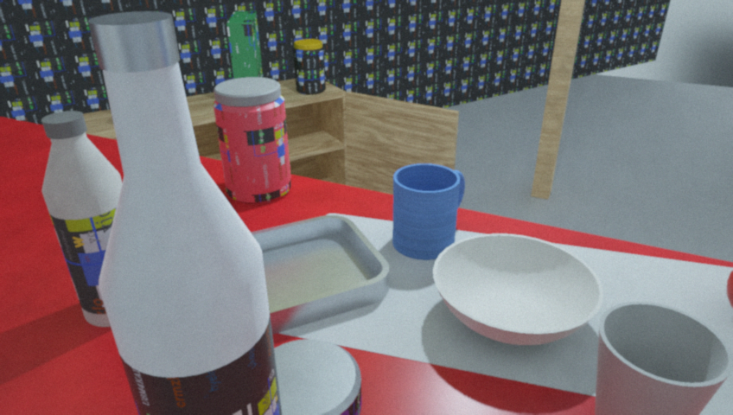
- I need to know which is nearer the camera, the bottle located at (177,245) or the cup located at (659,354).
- the bottle
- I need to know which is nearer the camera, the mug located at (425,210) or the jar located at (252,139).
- the mug
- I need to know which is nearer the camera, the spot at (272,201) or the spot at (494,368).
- the spot at (494,368)
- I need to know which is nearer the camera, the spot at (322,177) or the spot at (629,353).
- the spot at (629,353)
